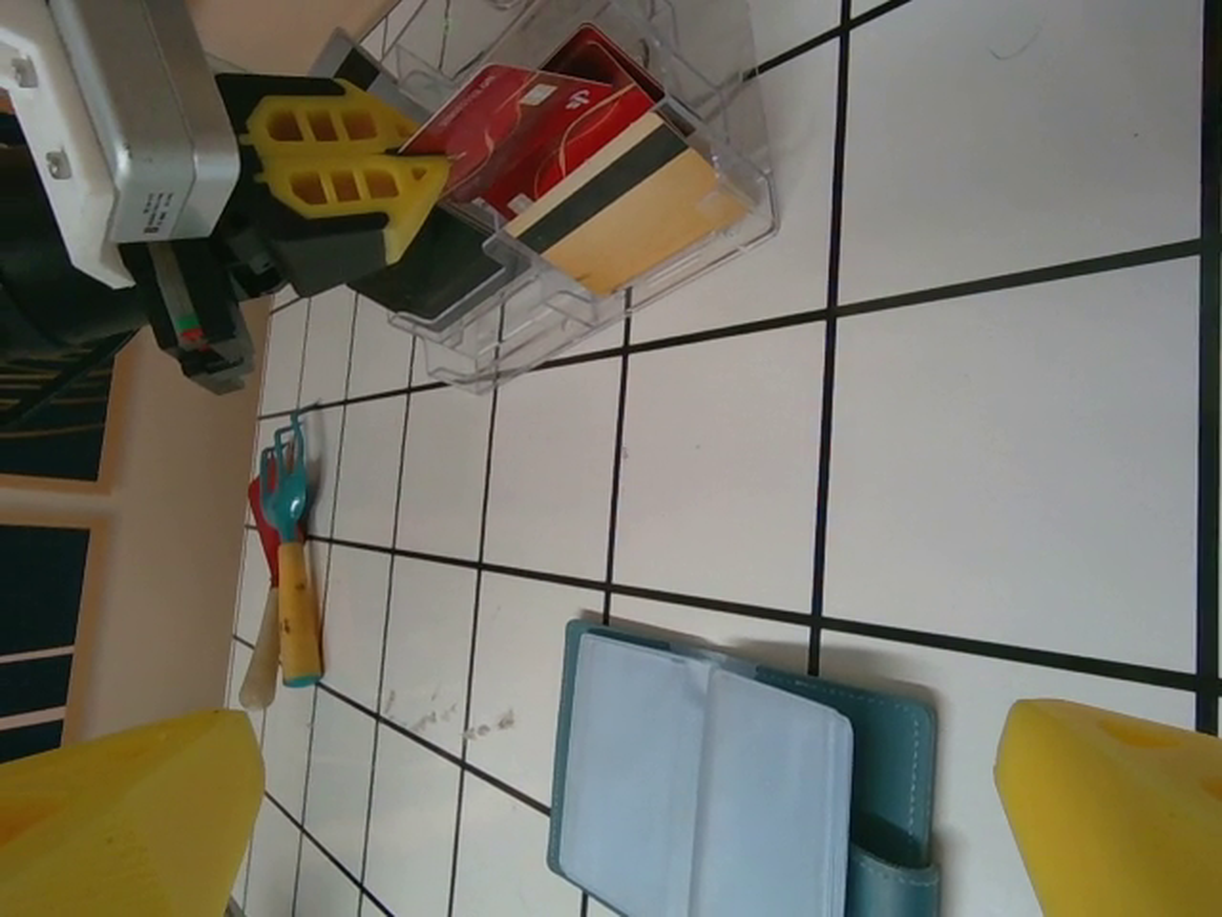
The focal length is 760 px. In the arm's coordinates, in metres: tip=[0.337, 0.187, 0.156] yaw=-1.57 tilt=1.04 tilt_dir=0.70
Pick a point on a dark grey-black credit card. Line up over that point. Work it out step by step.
Dark grey-black credit card: at (449, 268)
Going straight down, the gripper lands at: (1054, 694)
Offset right in the image ≈ -0.202 m
Offset up in the image ≈ 0.183 m
Image right, in the arm's axes = (cos(yaw), sin(yaw)) = (cos(-1.57), sin(-1.57)) = (0.001, -1.000)
Image up, in the arm's axes = (-sin(yaw), cos(yaw)) = (1.000, 0.001)
Move = offset right * image right + offset up * image up = -0.202 * (0.001, -1.000) + 0.183 * (1.000, 0.001) = (0.183, 0.202) m
Target = tip + move = (0.337, 0.187) + (0.183, 0.202) = (0.520, 0.389) m
Distance to move = sqrt(0.183^2 + 0.202^2) = 0.273 m
Lined up already (within 0.02 m)? 0.273 >= 0.02, so no
